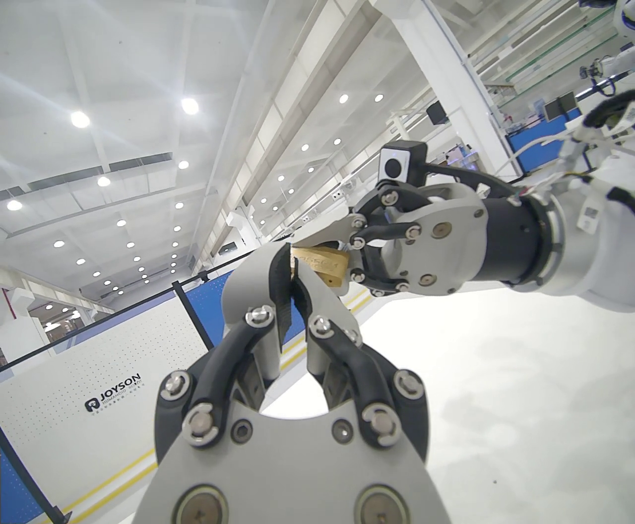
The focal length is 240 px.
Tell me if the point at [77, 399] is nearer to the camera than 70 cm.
nope
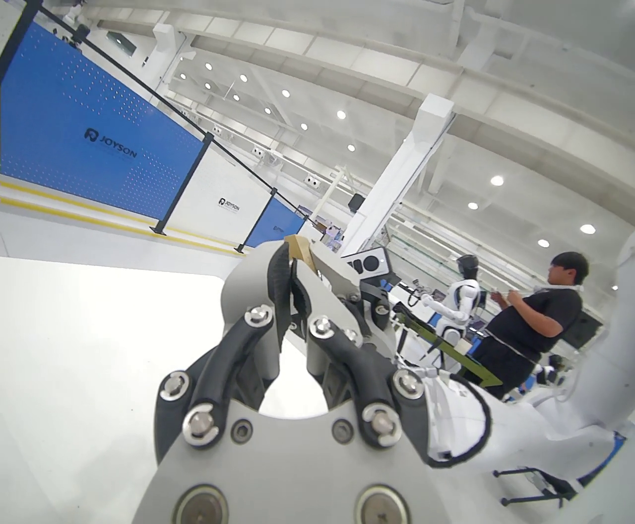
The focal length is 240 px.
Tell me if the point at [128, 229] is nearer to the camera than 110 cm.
nope
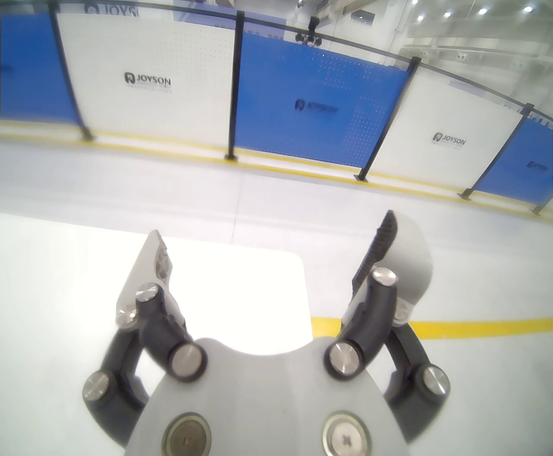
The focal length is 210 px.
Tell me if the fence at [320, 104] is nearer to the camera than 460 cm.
yep
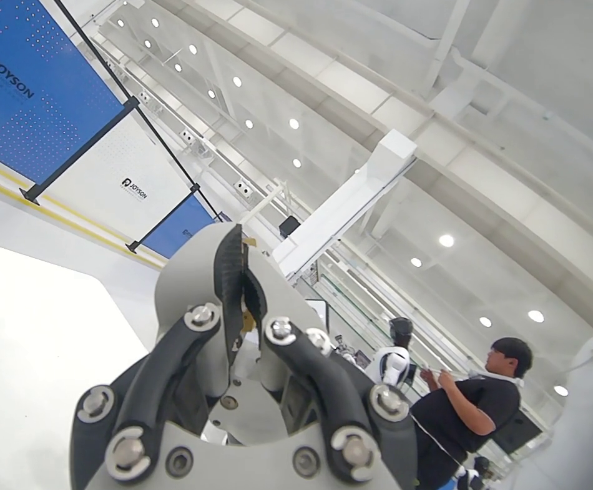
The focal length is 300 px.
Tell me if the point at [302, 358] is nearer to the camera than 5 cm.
nope
